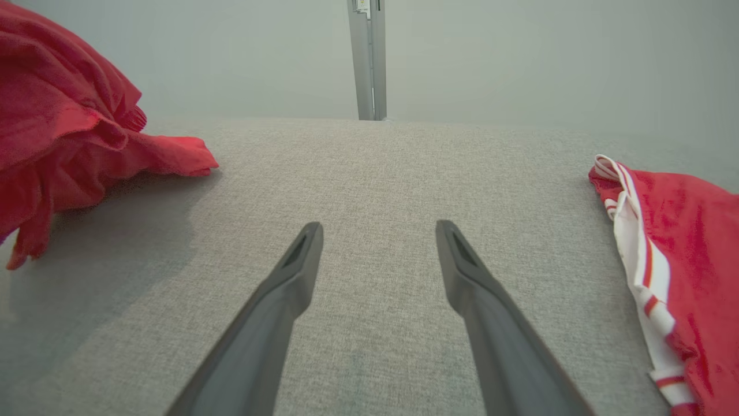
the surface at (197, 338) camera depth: 15.5 cm
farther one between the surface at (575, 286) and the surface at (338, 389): the surface at (575, 286)
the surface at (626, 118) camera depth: 51.8 cm
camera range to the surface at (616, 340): 14.3 cm
